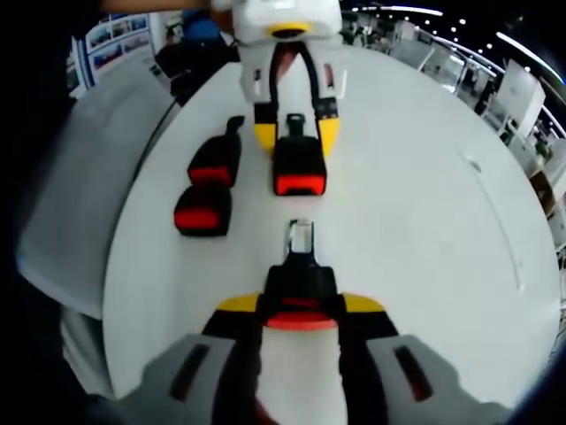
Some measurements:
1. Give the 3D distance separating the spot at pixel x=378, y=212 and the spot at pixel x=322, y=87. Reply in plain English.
Straight-line distance, the spot at pixel x=378, y=212 to the spot at pixel x=322, y=87: 5.4 in.
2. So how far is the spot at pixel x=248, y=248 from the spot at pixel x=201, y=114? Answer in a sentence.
The segment joining the spot at pixel x=248, y=248 and the spot at pixel x=201, y=114 has a length of 11.6 in.
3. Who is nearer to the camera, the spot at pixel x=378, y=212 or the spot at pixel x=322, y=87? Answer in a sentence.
Looking at the spot at pixel x=378, y=212 and the spot at pixel x=322, y=87, what sits nearer the lens is the spot at pixel x=322, y=87.
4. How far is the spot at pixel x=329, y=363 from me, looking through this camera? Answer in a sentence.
Seen from the camera, the spot at pixel x=329, y=363 lies at a depth of 4.2 in.
